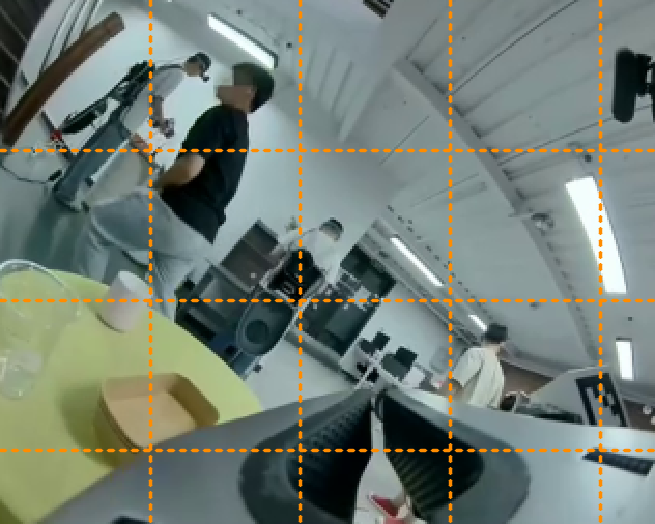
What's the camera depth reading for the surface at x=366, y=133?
245 centimeters
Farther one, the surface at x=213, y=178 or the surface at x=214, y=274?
The surface at x=214, y=274
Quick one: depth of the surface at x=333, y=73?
204 centimeters
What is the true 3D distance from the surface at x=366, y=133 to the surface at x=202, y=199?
225 centimeters
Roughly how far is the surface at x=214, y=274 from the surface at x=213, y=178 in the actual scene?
126 centimeters
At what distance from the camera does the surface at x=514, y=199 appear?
155 centimeters
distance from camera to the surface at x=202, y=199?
82 centimeters
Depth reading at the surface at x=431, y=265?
353 centimeters
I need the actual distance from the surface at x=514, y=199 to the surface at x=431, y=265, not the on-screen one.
208 centimeters
